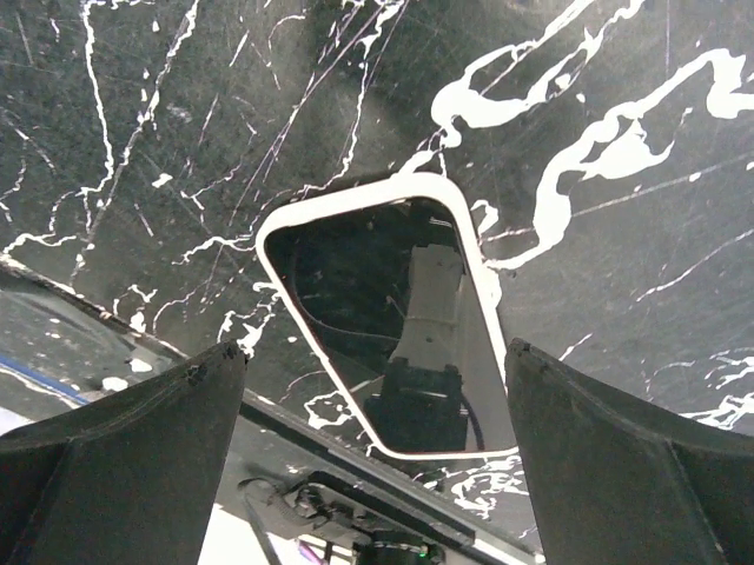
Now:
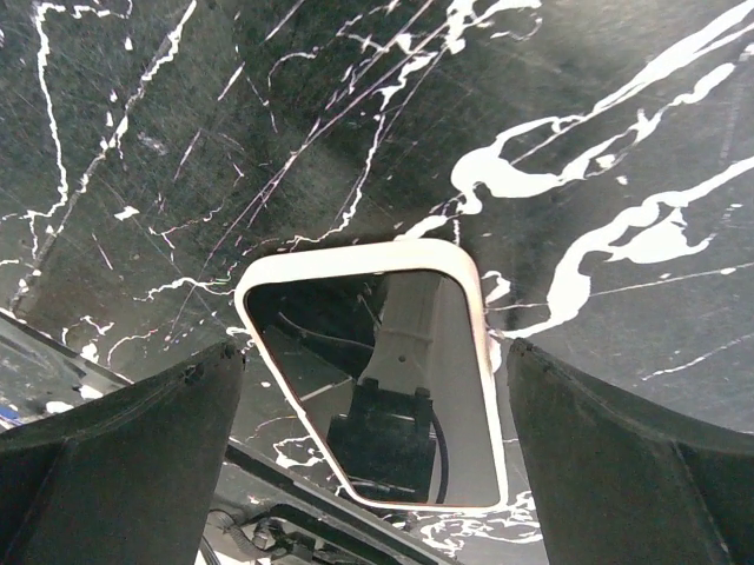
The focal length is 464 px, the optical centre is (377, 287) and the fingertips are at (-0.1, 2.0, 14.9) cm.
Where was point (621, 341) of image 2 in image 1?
[609, 261]
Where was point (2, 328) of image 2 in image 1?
[63, 309]
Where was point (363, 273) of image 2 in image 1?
[364, 208]
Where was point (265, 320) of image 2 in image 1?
[286, 269]
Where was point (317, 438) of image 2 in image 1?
[345, 392]
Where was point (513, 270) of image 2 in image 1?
[498, 197]
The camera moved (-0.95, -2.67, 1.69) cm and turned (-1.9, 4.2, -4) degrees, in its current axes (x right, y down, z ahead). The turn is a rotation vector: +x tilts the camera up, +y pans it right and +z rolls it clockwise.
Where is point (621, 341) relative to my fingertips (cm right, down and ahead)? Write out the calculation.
In image 1: (609, 261)
Lens distortion: small
Without the rotation = (609, 261) rotated by (1.9, -4.2, 4) degrees = (570, 261)
Shift in y = 261 − 341 = -80 px
Pixels from centre = 261 − 287 = -26 px
Depth = (focal length × move down − pixels from centre × move ahead) ÷ shift = (464 × (-2.67) − (-26) × 1.69) ÷ (-80) = (-1238.88 − (-43.94)) ÷ (-80) = -1194.94 ÷ (-80) = 14.9 cm
Right of the camera = (x − centre x) × depth ÷ focal length = (621 − 377) × 14.9 ÷ 464 = 7.8 cm
Down from the camera = (y − centre y) × depth ÷ focal length = (341 − 287) × 14.9 ÷ 464 = 1.7 cm
From the fingertips = (right, down, depth) − fingertips = (7.8, 1.7, 14.9) − (-0.1, 2.0, 14.9) = (7.9, -0.3, 0.0) cm
Would closing now pinch that exact spot? no
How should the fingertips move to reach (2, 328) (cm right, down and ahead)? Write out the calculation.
In image 1: (63, 309)
Lens distortion: small
Without the rotation = (63, 309) rotated by (1.9, -4.2, 4) degrees = (11, 270)
Shift in y = 270 − 328 = -58 px
Pixels from centre = 270 − 287 = -17 px
Depth = (focal length × move down − pixels from centre × move ahead) ÷ shift = (464 × (-2.67) − (-17) × 1.69) ÷ (-58) = (-1238.88 − (-28.73)) ÷ (-58) = -1210.15 ÷ (-58) = 20.9 cm
Right of the camera ≈ -17.2 cm
Down from the camera ≈ 1.9 cm
From the fingertips = (right, down, depth) − fingertips = (-17.2, 1.9, 20.9) − (-0.1, 2.0, 14.9) = (-17.1, -0.1, 6.0) cm
Would closing now pinch that exact spot? no
